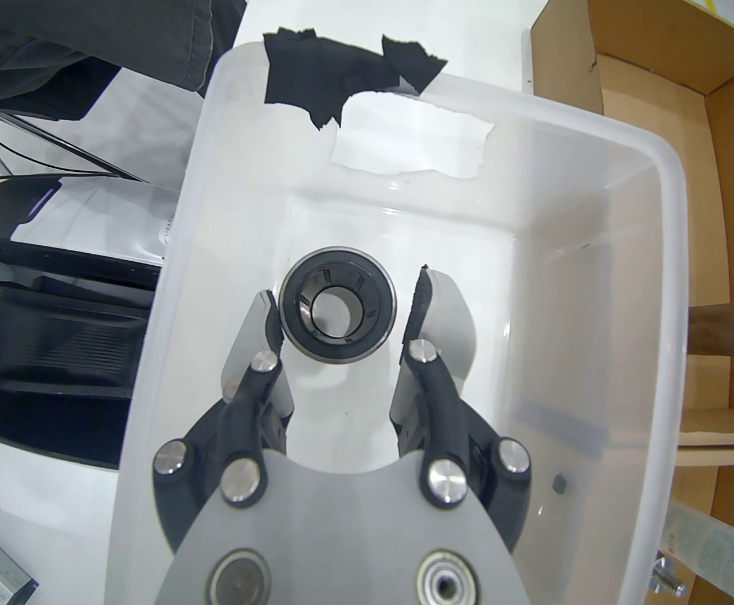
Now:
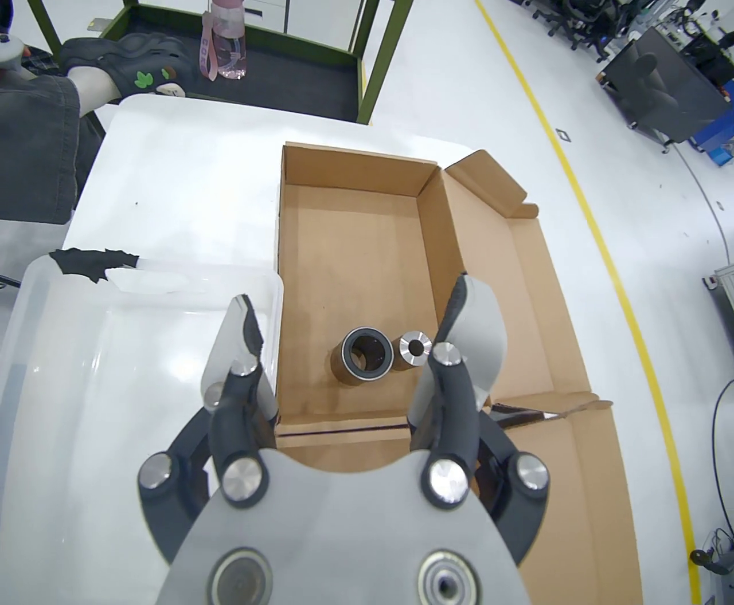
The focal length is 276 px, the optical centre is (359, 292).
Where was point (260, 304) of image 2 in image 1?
[530, 216]
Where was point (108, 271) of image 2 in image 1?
[350, 103]
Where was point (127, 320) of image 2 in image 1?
[316, 215]
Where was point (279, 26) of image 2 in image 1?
out of view
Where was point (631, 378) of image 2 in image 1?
out of view
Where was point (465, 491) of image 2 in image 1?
on the gripper
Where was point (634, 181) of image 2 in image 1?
out of view
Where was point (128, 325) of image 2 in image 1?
[318, 223]
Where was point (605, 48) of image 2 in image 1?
out of view
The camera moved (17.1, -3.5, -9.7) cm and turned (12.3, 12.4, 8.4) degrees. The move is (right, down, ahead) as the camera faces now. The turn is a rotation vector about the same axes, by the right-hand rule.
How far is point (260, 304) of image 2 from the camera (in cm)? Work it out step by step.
In image 1: (530, 216)
Lens distortion: small
With the camera's turn undone = (530, 216) rotated by (-12.3, -12.4, -8.4) degrees = (445, 264)
Parallax in x = 445 - 260 = 185 px
Pixels from centre = 445 - 359 = 86 px
Depth = (focal length * move right - pixels from centre * move ahead) / parallax = (276 * 17.1 - 86 * (-9.7)) / 185 = (4719.6 - (-834.2)) / 185 = 5553.8 / 185 = 30.0 cm
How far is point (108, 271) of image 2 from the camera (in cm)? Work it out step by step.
In image 1: (350, 103)
Lens distortion: too large to triangulate
Depth by eye ≈ 22.2 cm
